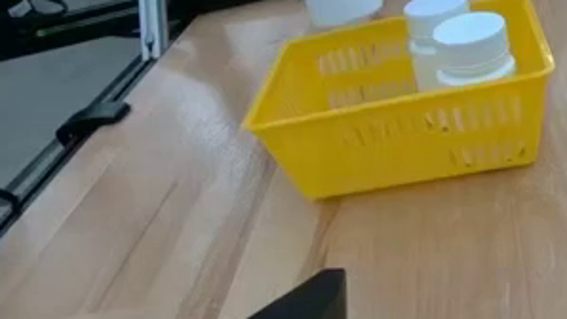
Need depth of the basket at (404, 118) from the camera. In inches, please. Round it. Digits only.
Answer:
12
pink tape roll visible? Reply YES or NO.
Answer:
NO
